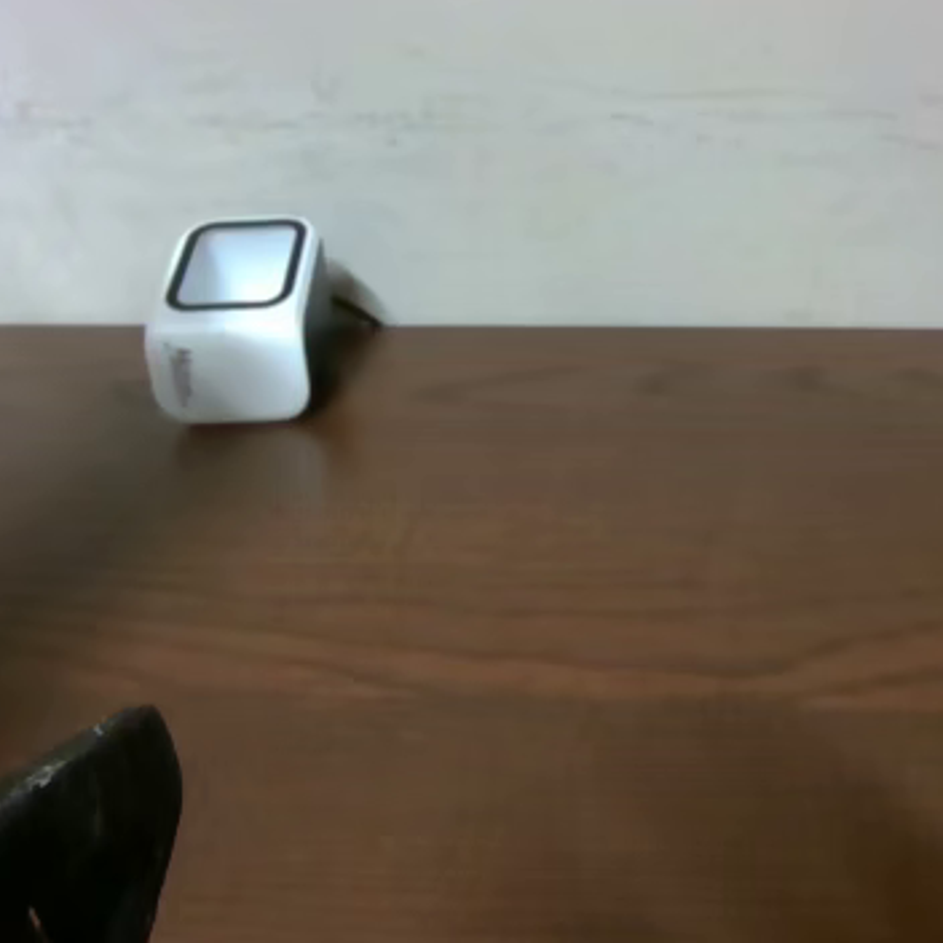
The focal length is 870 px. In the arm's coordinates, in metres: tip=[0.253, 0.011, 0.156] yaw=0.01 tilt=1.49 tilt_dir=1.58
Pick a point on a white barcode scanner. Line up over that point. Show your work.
White barcode scanner: pixel (245, 322)
Where the gripper would land: below the image
Gap right in the image ≈ -0.196 m
Gap up in the image ≈ 0.375 m
Image right, in the arm's axes = (cos(yaw), sin(yaw)) = (cos(0.01), sin(0.01)) = (1.000, 0.010)
Image up, in the arm's axes = (-sin(yaw), cos(yaw)) = (-0.010, 1.000)
Move = gap right * image right + gap up * image up = -0.196 * (1.000, 0.010) + 0.375 * (-0.010, 1.000) = (-0.200, 0.373) m
New position = tip + move = (0.253, 0.011) + (-0.200, 0.373) = (0.053, 0.384) m
Length of the move = sqrt((-0.200)^2 + 0.373^2) = 0.423 m
Lined up before the move (within 0.02 m)? 0.423 >= 0.02, so no
